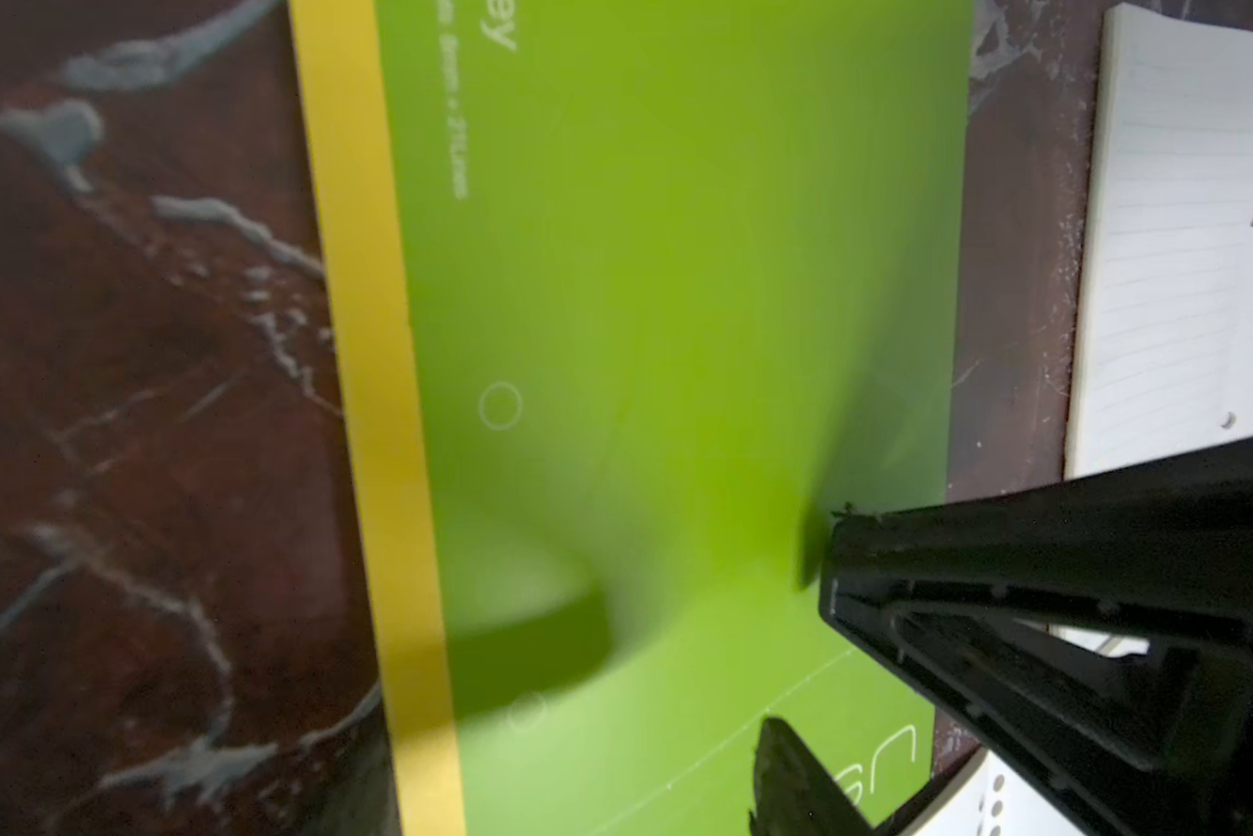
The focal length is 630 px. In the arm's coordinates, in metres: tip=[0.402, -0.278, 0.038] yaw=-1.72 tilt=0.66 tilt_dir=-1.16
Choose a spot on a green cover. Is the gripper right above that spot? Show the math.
Green cover: pixel (672, 11)
Spot straight below the gripper: (521, 690)
Offset right in the image ≈ 0.029 m
Offset up in the image ≈ 0.108 m
Image right, in the arm's axes = (cos(yaw), sin(yaw)) = (cos(-1.72), sin(-1.72)) = (-0.149, -0.989)
Image up, in the arm's axes = (-sin(yaw), cos(yaw)) = (0.989, -0.149)
Move = offset right × image right + offset up × image up = 0.029 × (-0.149, -0.989) + 0.108 × (0.989, -0.149) = (0.102, -0.045) m
New position = tip + move = (0.402, -0.278) + (0.102, -0.045) = (0.504, -0.323) m
Distance to move = √(0.102² + (-0.045)²) = 0.111 m
Lined up (within 0.02 m)? 0.111 ≥ 0.02, so no
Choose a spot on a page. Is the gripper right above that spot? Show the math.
Page: pixel (1186, 78)
Spot straight below the gripper: (521, 690)
Offset right in the image ≈ 0.258 m
Offset up in the image ≈ 0.133 m
Image right, in the arm's axes = (cos(yaw), sin(yaw)) = (cos(-1.72), sin(-1.72)) = (-0.149, -0.989)
Image up, in the arm's axes = (-sin(yaw), cos(yaw)) = (0.989, -0.149)
Move = offset right × image right + offset up × image up = 0.258 × (-0.149, -0.989) + 0.133 × (0.989, -0.149) = (0.093, -0.275) m
New position = tip + move = (0.402, -0.278) + (0.093, -0.275) = (0.495, -0.553) m
Distance to move = √(0.093² + (-0.275)²) = 0.290 m
Lined up (within 0.02 m)? 0.290 ≥ 0.02, so no
